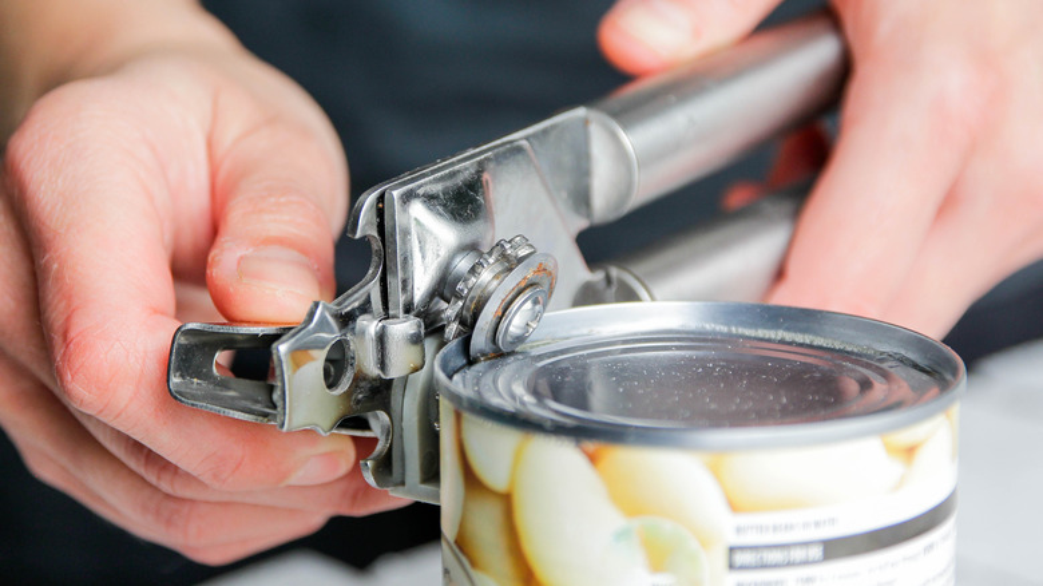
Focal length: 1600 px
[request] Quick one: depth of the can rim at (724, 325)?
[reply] 9.4 inches
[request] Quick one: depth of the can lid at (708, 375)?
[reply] 8.8 inches
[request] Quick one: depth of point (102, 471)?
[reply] 11.7 inches
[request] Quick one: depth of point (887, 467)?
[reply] 7.7 inches
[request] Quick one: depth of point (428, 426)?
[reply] 9.3 inches
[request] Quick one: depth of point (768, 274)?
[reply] 12.2 inches
